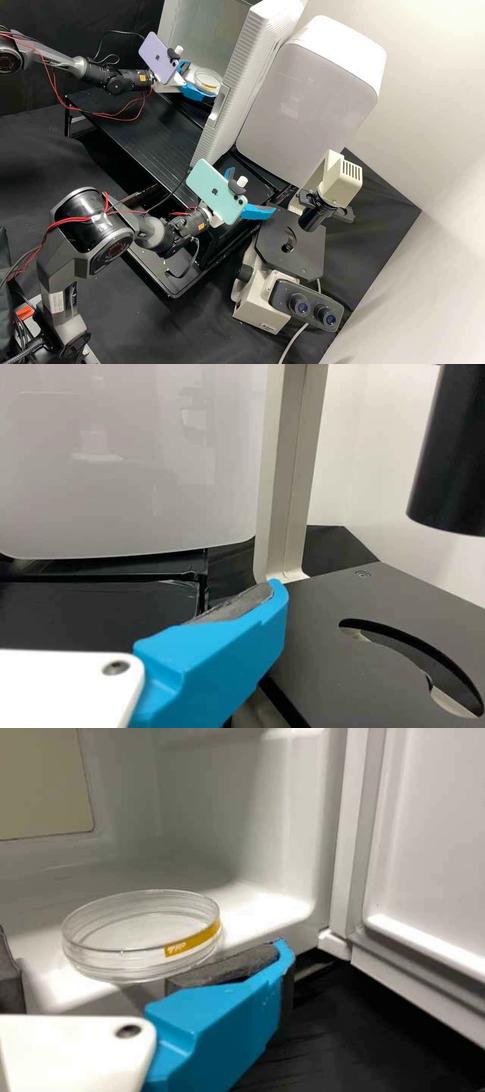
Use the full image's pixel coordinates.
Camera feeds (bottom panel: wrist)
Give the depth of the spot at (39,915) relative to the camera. Looks like 27.2 centimeters.
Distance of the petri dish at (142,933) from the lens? About 22.8 centimeters from the camera.
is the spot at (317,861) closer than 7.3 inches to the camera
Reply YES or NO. NO
